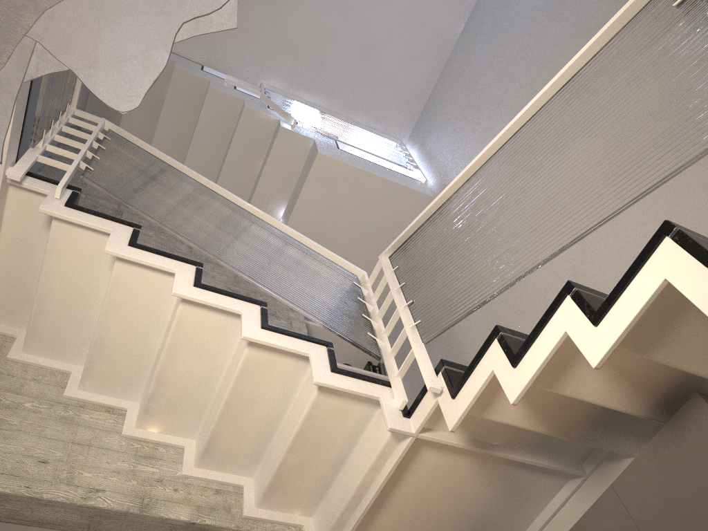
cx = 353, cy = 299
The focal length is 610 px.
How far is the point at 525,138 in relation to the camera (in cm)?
214

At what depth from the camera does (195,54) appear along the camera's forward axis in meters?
5.26

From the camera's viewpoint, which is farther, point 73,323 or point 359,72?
point 359,72

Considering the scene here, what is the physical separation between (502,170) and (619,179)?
0.62 metres

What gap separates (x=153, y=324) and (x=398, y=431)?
1.23m

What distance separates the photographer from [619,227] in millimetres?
2956

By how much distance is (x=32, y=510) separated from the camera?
2.45m

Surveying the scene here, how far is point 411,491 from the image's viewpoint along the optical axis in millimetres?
2640

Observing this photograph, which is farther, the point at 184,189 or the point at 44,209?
the point at 184,189

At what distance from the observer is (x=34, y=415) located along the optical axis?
2727 millimetres

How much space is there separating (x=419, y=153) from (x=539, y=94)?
11.5ft

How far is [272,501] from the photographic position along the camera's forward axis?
2.80 metres

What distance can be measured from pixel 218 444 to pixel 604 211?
6.38 ft

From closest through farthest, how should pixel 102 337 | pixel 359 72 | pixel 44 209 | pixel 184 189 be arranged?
pixel 44 209
pixel 102 337
pixel 184 189
pixel 359 72

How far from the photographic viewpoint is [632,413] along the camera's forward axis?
2.06m

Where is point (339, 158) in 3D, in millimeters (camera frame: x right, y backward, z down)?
(-115, -4754, -1091)

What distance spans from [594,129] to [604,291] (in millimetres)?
1308

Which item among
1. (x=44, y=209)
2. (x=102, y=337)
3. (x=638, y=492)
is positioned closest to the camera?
(x=638, y=492)

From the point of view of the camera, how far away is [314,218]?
4.96 meters

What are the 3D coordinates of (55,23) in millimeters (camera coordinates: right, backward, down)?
(-351, -721, -325)

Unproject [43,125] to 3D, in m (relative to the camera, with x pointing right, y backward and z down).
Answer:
(-1.41, -2.79, -0.79)

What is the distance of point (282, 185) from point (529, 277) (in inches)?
93.9
